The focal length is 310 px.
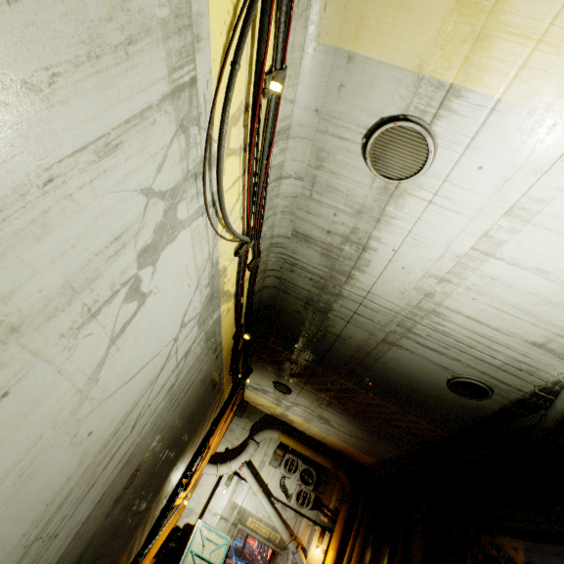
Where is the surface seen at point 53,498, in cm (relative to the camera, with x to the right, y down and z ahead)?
(-213, 202, 282)

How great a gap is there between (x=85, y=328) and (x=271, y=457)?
1512 centimetres

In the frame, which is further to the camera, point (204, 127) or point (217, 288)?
point (217, 288)

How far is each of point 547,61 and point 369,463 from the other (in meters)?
15.1

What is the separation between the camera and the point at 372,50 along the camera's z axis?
3.30m

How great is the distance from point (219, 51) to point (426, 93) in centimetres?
228

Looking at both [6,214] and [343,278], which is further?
[343,278]

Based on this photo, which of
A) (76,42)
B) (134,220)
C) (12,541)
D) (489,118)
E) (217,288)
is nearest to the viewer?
(76,42)

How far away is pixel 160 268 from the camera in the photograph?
9.28 feet

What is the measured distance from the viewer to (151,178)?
7.19 feet

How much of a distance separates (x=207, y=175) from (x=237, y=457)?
14.5m

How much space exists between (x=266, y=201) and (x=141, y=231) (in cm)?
283

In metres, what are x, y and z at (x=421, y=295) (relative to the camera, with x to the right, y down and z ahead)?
(2.40, 0.24, 5.50)

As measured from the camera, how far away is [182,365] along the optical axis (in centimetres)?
458

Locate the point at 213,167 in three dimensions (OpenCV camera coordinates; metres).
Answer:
(-0.65, -1.08, 2.93)

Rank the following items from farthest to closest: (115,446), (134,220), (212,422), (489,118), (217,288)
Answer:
(212,422), (217,288), (115,446), (489,118), (134,220)

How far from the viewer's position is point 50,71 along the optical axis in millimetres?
1299

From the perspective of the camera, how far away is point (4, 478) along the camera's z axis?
209 cm

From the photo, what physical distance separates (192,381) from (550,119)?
584 cm

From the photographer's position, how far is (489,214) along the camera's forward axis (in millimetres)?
4022

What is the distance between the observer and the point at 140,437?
14.0ft

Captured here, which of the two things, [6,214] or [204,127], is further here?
[204,127]

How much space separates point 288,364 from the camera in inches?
401
